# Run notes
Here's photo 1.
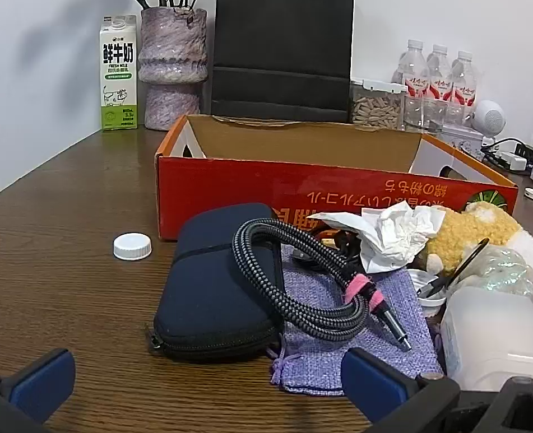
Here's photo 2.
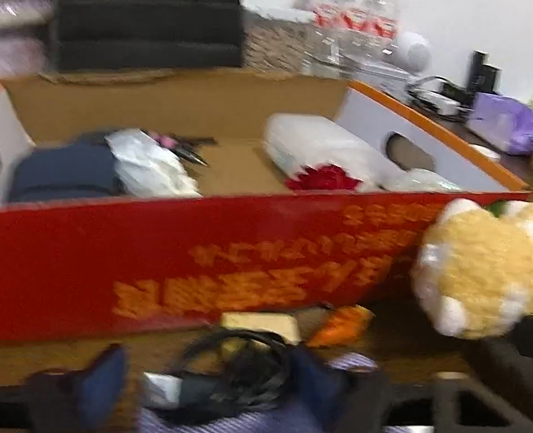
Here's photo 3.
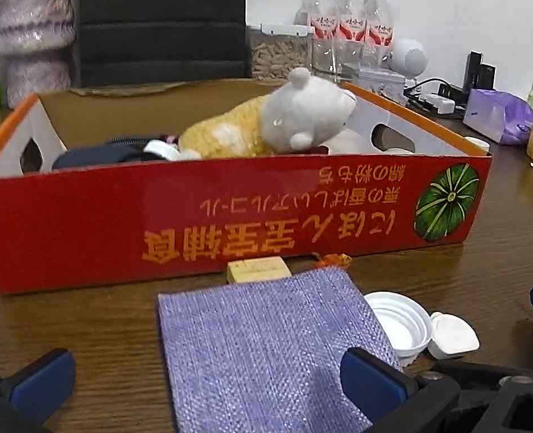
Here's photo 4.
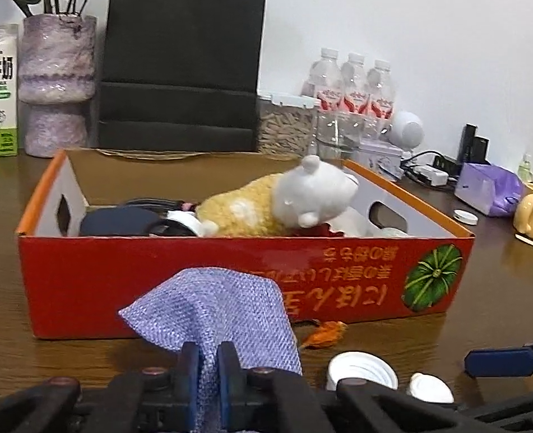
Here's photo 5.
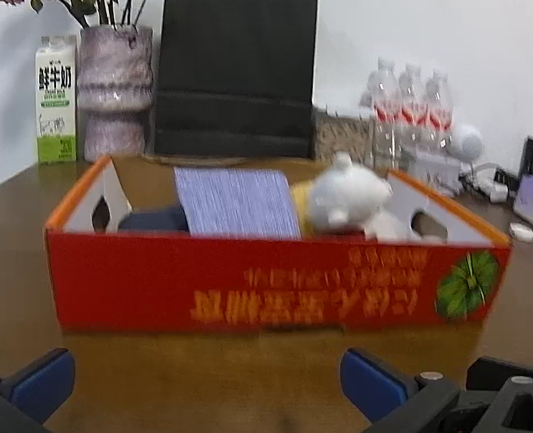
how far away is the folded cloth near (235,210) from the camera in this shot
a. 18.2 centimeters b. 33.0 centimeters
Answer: b
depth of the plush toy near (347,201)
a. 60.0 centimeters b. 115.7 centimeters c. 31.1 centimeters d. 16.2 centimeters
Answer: c
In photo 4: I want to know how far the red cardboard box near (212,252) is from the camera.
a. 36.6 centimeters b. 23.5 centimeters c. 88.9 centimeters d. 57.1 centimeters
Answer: b
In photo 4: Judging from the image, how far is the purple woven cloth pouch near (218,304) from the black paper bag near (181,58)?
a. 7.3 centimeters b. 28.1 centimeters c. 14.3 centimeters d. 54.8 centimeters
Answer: d
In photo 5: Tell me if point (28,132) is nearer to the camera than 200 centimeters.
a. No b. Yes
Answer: b
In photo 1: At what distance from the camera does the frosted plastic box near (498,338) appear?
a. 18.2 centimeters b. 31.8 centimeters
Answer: a
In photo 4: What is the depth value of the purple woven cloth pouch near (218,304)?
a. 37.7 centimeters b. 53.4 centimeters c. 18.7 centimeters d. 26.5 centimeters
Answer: c
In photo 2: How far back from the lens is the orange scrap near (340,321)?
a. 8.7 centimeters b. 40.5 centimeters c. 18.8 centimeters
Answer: c
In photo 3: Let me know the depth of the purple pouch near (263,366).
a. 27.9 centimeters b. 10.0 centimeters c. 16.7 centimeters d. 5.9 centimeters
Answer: c
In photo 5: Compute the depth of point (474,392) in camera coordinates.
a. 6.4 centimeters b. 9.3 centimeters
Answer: b
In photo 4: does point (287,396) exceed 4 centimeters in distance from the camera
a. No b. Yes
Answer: b
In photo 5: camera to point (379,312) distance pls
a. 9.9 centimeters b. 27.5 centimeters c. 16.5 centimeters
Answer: b
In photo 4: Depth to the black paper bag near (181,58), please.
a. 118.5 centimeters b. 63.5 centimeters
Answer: b
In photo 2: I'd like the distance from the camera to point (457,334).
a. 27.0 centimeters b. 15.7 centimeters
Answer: b
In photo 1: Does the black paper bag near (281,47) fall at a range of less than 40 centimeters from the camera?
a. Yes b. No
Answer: b
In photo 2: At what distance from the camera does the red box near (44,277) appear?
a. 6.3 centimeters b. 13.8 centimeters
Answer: b
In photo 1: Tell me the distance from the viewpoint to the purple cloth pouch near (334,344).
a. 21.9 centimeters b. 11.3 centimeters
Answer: a
